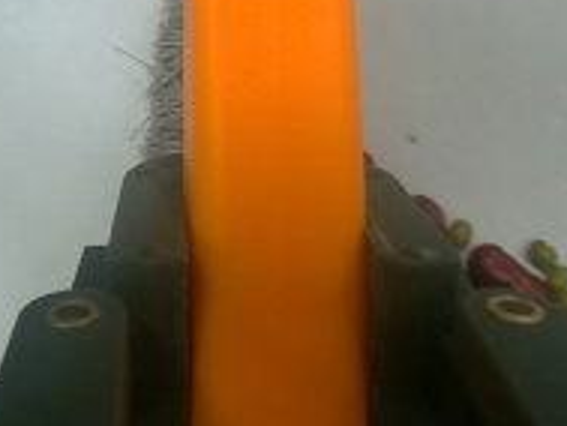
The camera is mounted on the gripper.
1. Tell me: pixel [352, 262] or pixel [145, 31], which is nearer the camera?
Pixel [352, 262].
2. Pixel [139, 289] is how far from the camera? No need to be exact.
75 millimetres.
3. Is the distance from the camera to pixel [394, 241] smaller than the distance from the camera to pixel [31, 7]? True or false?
True.
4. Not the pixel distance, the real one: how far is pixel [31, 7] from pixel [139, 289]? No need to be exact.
115 millimetres.
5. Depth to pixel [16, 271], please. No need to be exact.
149 millimetres.
